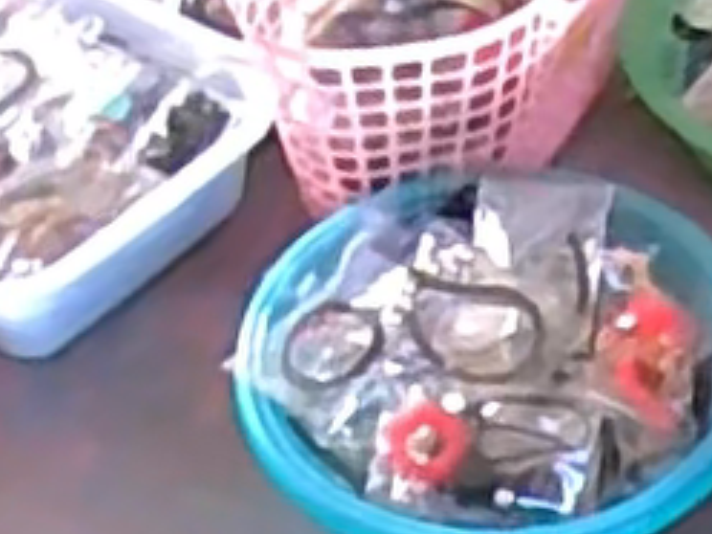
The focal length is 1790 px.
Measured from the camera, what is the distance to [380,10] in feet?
2.751

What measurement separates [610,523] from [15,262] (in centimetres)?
31.4

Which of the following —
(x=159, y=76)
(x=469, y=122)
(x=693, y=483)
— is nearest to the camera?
(x=693, y=483)

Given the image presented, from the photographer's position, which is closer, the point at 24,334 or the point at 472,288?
the point at 472,288

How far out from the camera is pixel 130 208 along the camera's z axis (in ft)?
2.869

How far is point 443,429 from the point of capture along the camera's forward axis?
2.400 feet

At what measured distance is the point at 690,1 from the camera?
960 mm

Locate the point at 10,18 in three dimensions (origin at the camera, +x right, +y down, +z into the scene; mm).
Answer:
(-185, -133, 960)

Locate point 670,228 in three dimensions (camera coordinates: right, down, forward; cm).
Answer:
(14.5, -1.8, 82.0)

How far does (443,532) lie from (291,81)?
9.56 inches

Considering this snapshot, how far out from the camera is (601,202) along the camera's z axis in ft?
2.600

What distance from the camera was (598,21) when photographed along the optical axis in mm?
901

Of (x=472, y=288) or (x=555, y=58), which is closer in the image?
(x=472, y=288)

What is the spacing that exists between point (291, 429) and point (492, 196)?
0.470 feet

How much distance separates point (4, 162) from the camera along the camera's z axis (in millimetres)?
883

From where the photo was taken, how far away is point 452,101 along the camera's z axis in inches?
31.99

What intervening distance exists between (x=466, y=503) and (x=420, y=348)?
0.071 meters

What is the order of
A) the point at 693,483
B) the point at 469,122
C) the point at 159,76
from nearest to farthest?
the point at 693,483, the point at 469,122, the point at 159,76

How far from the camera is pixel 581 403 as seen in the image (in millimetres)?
734

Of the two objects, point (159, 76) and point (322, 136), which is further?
point (159, 76)

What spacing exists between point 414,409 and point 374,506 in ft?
0.149

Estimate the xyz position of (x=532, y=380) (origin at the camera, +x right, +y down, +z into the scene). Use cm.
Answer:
(7.4, 4.7, 74.3)

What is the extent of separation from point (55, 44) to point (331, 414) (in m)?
0.293
